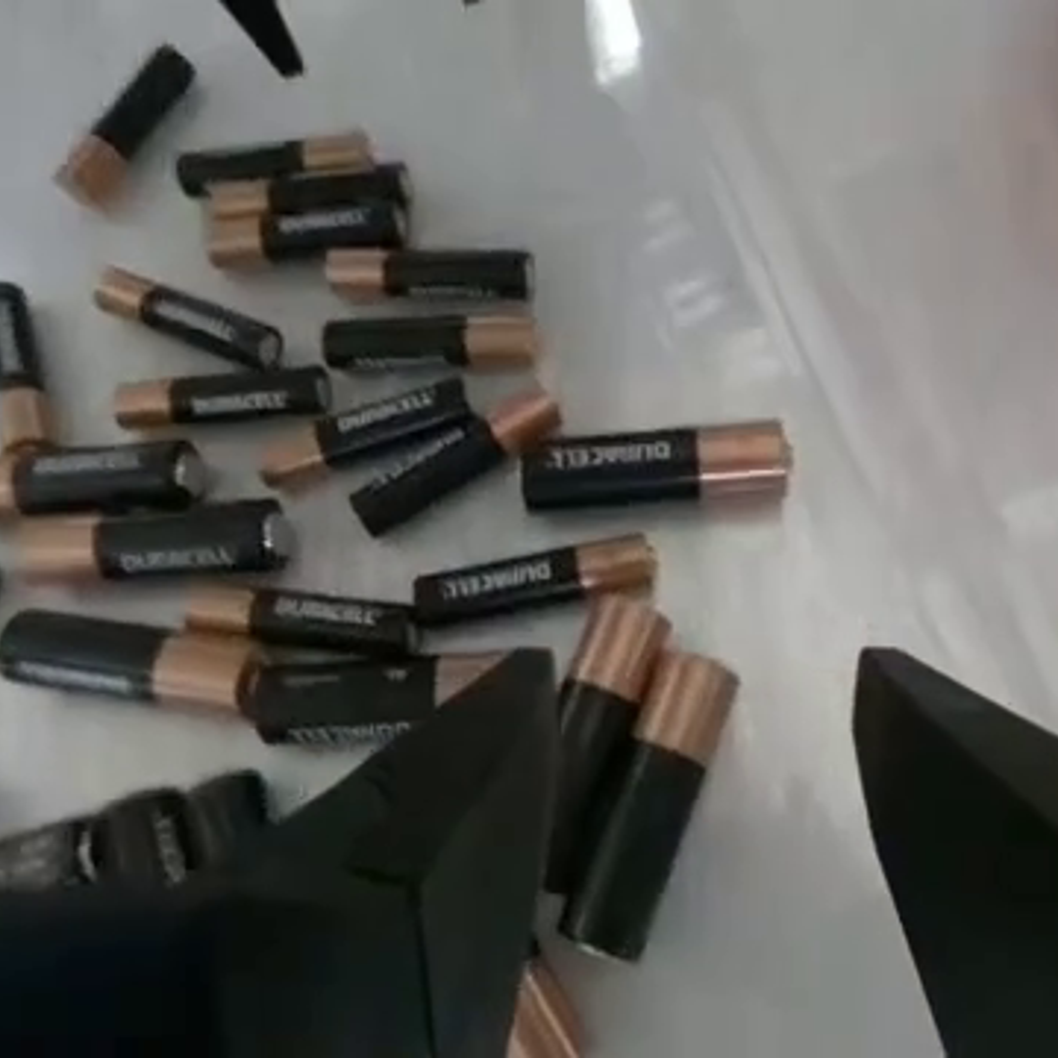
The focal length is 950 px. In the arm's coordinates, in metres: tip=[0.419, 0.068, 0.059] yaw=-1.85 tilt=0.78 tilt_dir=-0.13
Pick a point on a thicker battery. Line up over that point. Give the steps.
Thicker battery: at (119, 480)
Where the gripper would land: (740, 764)
Offset right in the image ≈ -0.115 m
Offset up in the image ≈ 0.052 m
Image right, in the arm's axes = (cos(yaw), sin(yaw)) = (cos(-1.85), sin(-1.85)) = (-0.276, -0.961)
Image up, in the arm's axes = (-sin(yaw), cos(yaw)) = (0.961, -0.276)
Move = offset right × image right + offset up × image up = -0.115 × (-0.276, -0.961) + 0.052 × (0.961, -0.276) = (0.082, 0.096) m
Goal = tip + move = (0.419, 0.068) + (0.082, 0.096) = (0.501, 0.164) m
Distance to move = √(0.082² + 0.096²) = 0.126 m
Already lined up (within 0.02 m)? 0.126 ≥ 0.02, so no
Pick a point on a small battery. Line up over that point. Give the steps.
Small battery: at (183, 318)
Where the gripper would land: (740, 764)
Offset right in the image ≈ -0.110 m
Offset up in the image ≈ 0.090 m
Image right, in the arm's axes = (cos(yaw), sin(yaw)) = (cos(-1.85), sin(-1.85)) = (-0.276, -0.961)
Image up, in the arm's axes = (-sin(yaw), cos(yaw)) = (0.961, -0.276)
Move = offset right × image right + offset up × image up = -0.110 × (-0.276, -0.961) + 0.090 × (0.961, -0.276) = (0.117, 0.081) m
Goal = tip + move = (0.419, 0.068) + (0.117, 0.081) = (0.536, 0.149) m
Distance to move = √(0.117² + 0.081²) = 0.142 m
Already lined up (within 0.02 m)? 0.142 ≥ 0.02, so no
